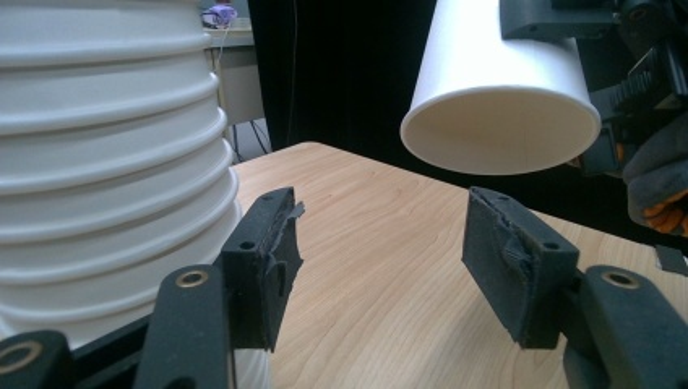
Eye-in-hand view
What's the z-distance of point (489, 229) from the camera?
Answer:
roughly 8.8 centimeters
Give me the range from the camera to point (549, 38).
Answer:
roughly 14.6 centimeters
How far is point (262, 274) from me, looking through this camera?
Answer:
roughly 7.3 centimeters
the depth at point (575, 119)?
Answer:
roughly 15.2 centimeters
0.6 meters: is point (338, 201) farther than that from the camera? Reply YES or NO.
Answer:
NO
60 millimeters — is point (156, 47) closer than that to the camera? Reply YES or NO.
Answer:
NO
